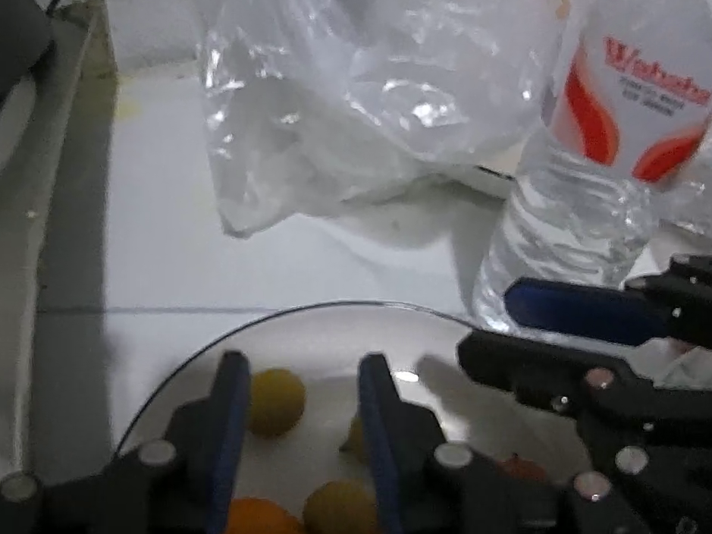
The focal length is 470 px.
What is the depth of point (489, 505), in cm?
6.4
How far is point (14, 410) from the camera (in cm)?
10.0
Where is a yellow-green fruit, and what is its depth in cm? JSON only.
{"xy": [279, 393], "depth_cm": 16.5}
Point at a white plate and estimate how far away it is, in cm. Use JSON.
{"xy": [321, 345], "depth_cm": 18.0}
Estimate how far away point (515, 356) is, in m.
0.120
